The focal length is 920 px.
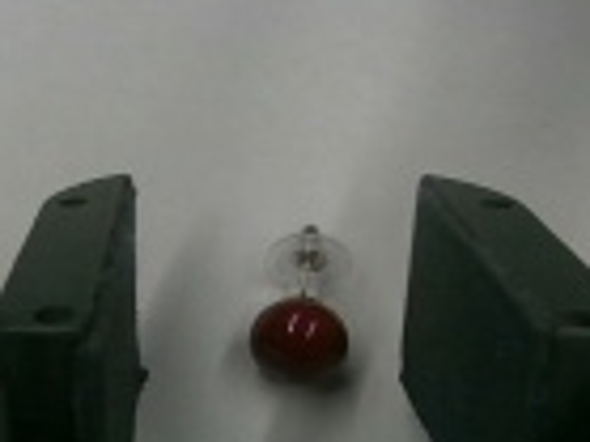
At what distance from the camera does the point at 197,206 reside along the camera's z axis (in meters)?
0.120

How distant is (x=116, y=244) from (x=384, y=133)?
56 millimetres

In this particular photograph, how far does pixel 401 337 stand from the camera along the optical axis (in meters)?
0.114

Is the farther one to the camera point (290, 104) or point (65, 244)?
point (290, 104)

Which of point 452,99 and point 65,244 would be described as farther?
point 452,99

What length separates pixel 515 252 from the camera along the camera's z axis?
8.2 centimetres

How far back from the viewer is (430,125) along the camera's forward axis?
0.431ft

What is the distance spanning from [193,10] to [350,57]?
0.024m

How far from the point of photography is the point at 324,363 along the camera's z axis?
0.103 m

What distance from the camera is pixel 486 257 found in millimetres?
81

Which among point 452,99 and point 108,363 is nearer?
point 108,363

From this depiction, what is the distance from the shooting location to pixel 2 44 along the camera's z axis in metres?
0.128

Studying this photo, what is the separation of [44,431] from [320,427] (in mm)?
48

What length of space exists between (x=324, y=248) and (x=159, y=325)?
2.4 centimetres

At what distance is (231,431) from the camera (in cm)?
10.5

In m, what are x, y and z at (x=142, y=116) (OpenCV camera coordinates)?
(-0.021, -0.014, 0.125)

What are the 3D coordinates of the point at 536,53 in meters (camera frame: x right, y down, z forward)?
(0.035, -0.024, 0.141)

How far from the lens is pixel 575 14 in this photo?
14.6cm

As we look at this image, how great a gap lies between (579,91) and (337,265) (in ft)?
0.155

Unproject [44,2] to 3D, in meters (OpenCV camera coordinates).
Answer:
(-0.036, -0.032, 0.133)

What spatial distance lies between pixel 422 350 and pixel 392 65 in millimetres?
52
